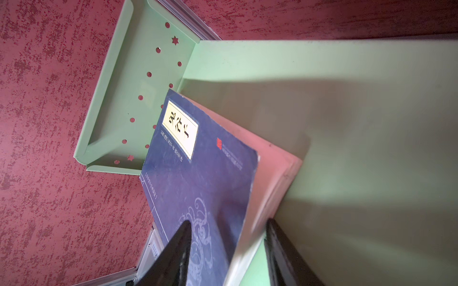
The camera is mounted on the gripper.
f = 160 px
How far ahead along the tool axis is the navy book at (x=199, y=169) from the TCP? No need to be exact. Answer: 4 cm.
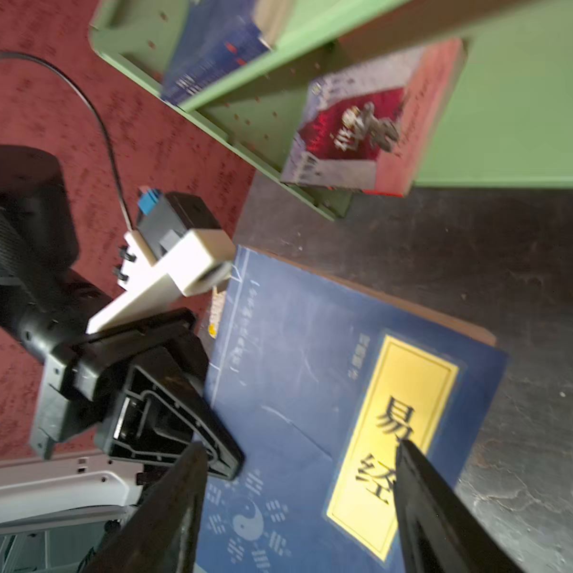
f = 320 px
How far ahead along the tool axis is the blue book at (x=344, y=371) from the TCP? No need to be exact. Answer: 5 cm.
